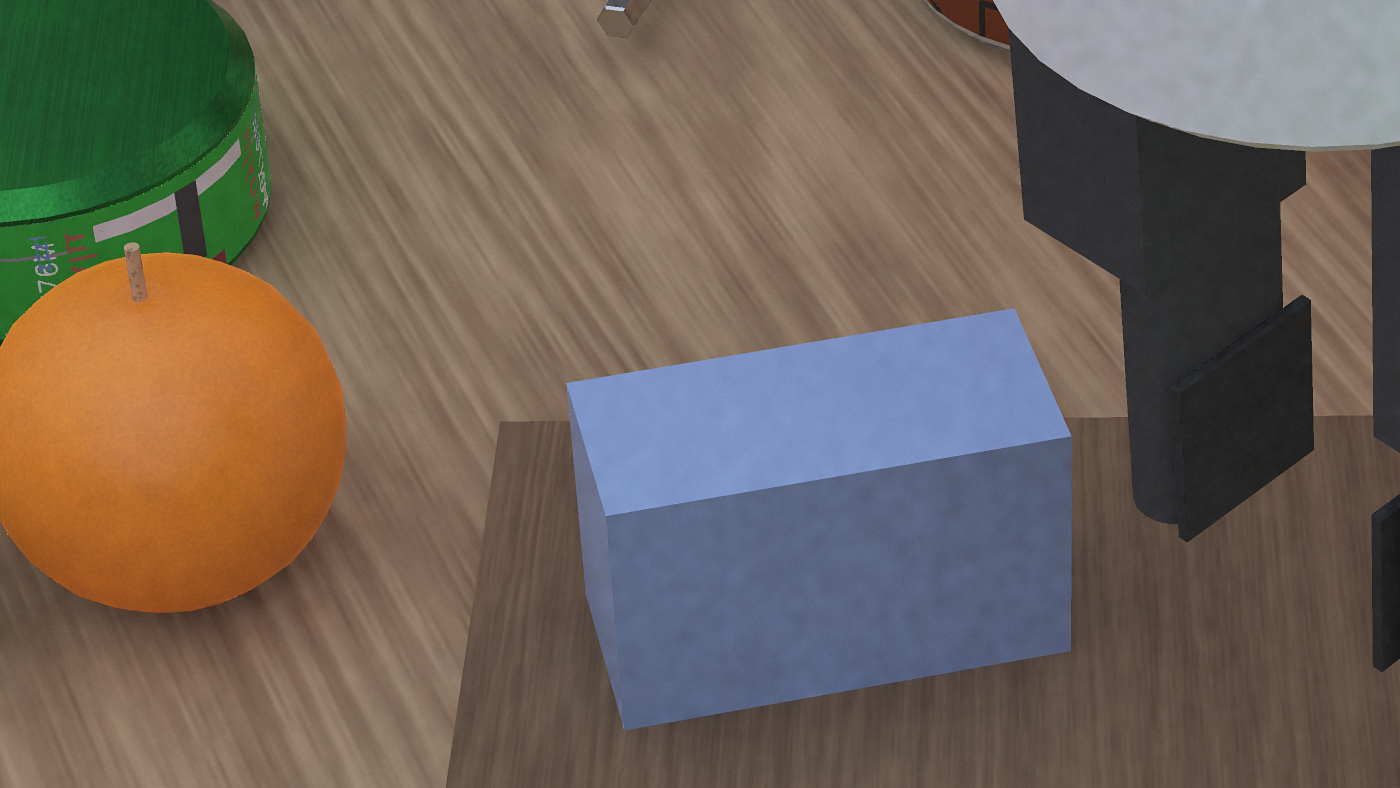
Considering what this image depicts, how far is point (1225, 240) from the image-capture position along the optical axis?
1.698 ft

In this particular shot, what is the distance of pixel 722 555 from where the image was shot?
65.5 cm

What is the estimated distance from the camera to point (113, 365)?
67.0cm

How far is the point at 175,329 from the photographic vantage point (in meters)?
0.674

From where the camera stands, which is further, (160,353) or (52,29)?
(52,29)

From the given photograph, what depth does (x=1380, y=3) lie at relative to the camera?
0.428 m

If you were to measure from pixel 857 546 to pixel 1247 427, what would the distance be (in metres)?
0.131

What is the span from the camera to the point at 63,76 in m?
0.771

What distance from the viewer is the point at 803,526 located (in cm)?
65.5

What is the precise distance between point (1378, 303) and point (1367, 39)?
2.07 inches

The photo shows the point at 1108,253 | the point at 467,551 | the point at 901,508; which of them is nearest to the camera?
the point at 1108,253

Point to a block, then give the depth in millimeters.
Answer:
(823, 517), 655 millimeters

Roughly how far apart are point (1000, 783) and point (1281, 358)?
0.142 metres

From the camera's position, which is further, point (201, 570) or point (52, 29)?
point (52, 29)

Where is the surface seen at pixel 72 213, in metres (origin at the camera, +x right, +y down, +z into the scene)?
(-0.112, -0.032, 0.743)

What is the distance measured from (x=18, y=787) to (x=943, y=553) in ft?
0.502

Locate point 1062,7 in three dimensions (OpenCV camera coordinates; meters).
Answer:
(0.039, -0.041, 0.448)

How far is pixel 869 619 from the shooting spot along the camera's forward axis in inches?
26.36
